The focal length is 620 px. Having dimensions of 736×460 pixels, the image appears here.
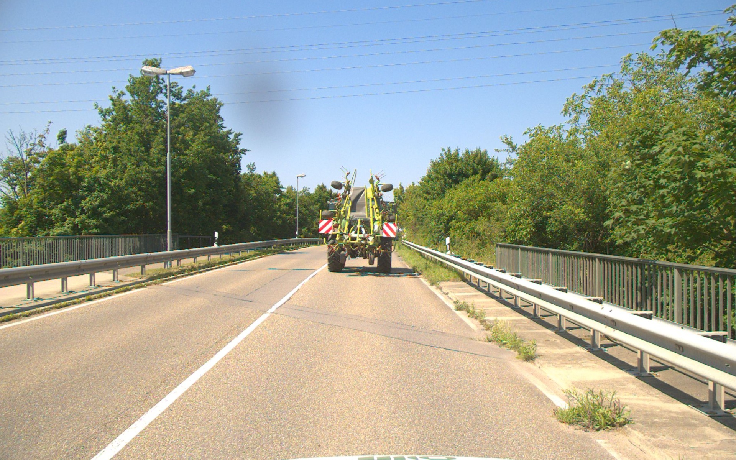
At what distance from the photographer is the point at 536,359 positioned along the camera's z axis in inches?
285

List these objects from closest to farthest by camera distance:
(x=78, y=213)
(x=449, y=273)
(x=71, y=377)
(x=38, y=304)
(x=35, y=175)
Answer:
(x=71, y=377) → (x=38, y=304) → (x=449, y=273) → (x=78, y=213) → (x=35, y=175)

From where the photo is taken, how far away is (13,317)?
9632 mm

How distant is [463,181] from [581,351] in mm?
27302

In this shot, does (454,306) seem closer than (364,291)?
Yes

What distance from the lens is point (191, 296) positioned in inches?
531

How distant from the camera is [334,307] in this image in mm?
12324

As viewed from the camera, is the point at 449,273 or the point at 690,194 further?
the point at 449,273

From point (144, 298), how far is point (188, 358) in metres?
6.41

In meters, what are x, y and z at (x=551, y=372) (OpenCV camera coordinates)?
(1.90, 1.49, 6.61)

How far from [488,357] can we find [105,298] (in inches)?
348

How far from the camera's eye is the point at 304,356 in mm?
7516

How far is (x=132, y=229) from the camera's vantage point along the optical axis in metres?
31.4

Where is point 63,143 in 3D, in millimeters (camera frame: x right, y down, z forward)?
(-16444, -4201, 32767)

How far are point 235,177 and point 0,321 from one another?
42309mm

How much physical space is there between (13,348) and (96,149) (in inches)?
1162

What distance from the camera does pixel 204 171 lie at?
35635 mm

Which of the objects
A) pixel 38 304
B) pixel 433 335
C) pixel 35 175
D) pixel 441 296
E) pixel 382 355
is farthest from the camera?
pixel 35 175

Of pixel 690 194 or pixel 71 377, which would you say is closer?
pixel 71 377

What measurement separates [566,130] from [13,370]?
47.7 feet

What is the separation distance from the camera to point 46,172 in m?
26.6

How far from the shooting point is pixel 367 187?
65.2 ft

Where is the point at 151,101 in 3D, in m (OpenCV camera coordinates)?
(-12.19, -6.55, 33.91)
